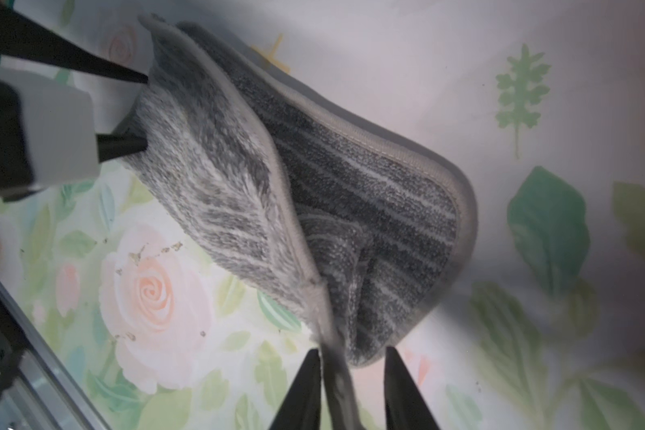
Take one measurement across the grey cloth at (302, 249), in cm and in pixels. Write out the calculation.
True span ~ 19.3 cm
Edge pixels: (138, 154), (421, 318)
Span in pixels = sqrt((421 - 138)**2 + (318 - 154)**2) = 327 px
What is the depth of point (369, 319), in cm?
13.8
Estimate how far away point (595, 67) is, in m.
0.118
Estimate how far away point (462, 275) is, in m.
0.133
